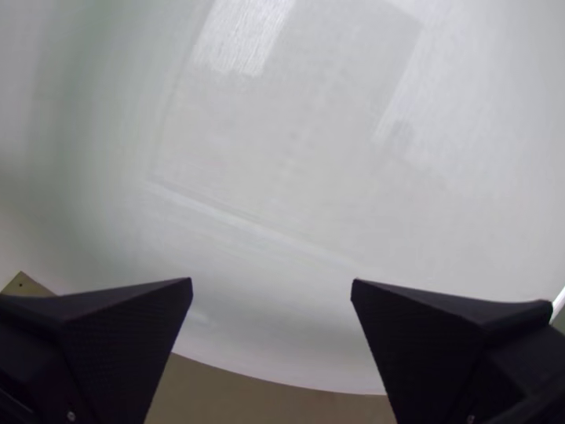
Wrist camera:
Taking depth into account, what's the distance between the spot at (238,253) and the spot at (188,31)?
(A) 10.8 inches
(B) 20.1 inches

(A) 10.8 inches

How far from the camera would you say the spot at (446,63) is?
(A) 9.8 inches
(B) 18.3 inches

(A) 9.8 inches

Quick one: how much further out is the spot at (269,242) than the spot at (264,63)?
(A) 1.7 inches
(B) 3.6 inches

(B) 3.6 inches

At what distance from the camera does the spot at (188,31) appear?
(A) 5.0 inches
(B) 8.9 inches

(B) 8.9 inches

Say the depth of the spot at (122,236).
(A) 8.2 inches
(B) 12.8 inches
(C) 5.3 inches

(B) 12.8 inches

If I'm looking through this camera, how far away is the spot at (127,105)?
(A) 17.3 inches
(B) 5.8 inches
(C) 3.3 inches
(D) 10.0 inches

(D) 10.0 inches

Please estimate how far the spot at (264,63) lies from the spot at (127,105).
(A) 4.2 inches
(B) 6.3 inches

(B) 6.3 inches

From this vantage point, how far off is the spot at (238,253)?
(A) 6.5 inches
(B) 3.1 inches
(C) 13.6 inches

(C) 13.6 inches

